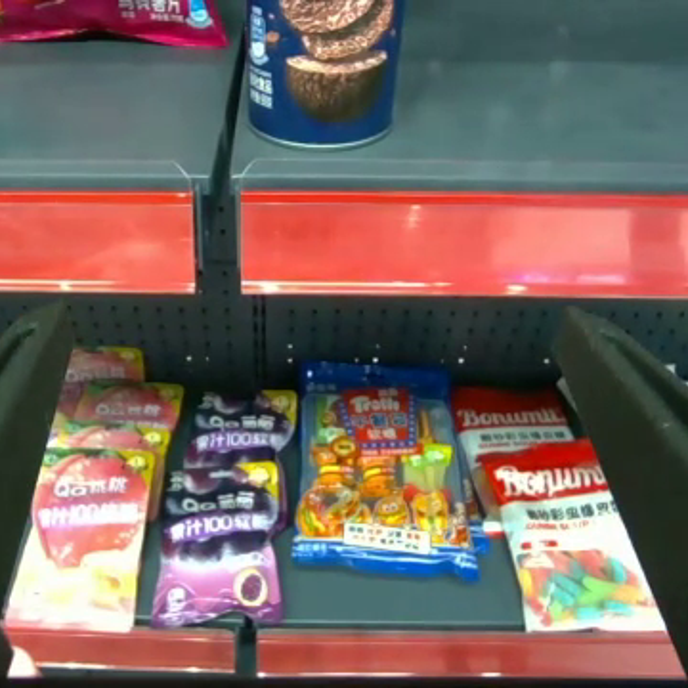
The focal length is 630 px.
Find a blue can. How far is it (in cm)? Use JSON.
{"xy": [323, 41], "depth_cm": 23.5}
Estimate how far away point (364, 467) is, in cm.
59.9
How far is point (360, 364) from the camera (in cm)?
70.4
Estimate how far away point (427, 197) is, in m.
0.235
